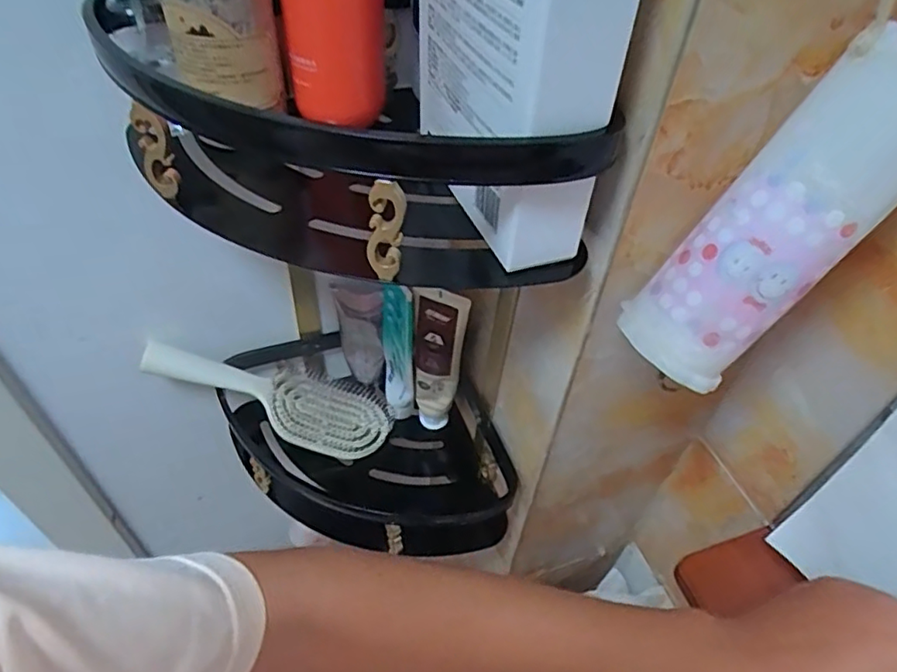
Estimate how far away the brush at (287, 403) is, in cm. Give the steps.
Opposite edges: (143, 352), (389, 433)
Physical span across the view: about 23.4 cm
Span in the image = sqrt((389 - 143)^2 + (433 - 352)^2) = 259 px
Focal length: about 590 px
Depth = focal length * physical span / span in the image = 590 * 23.4 / 259 = 53.3 cm
